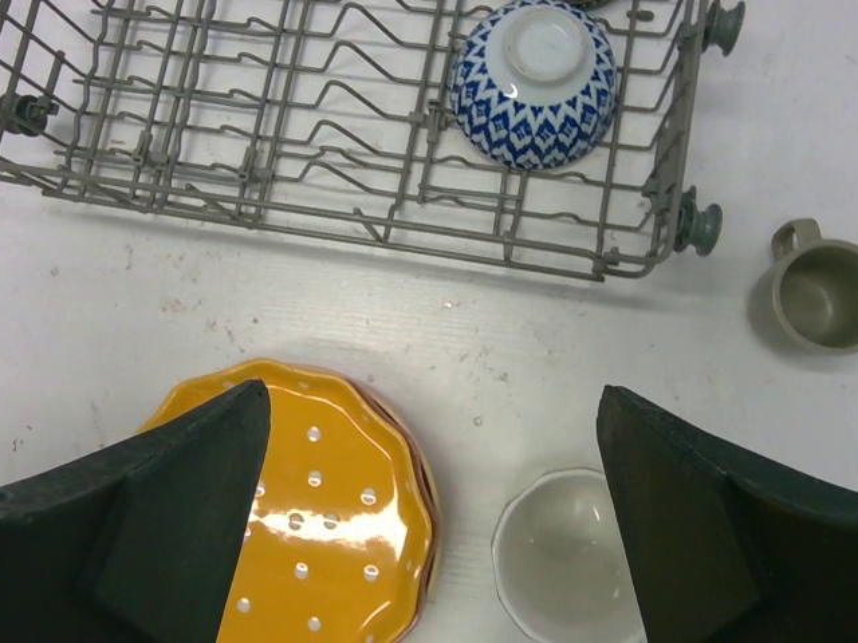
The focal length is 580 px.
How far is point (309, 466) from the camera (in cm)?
34.7
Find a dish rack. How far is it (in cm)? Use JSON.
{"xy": [232, 113], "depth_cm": 43.6}
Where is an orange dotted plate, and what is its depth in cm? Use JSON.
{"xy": [331, 572], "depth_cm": 33.8}
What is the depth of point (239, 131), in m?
0.424
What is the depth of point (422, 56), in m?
0.427
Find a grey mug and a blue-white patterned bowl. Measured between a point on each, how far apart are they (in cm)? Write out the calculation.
Grey mug: at (825, 298), depth ≈ 36.6 cm
Blue-white patterned bowl: at (536, 70), depth ≈ 35.0 cm
Gap across the image ≈ 23.1 cm
Depth gap = 36.6 - 35.0 = 1.6 cm
Total distance = √(gap across the image² + depth gap²) = √(23.1² + 1.6²) = 23.2 cm
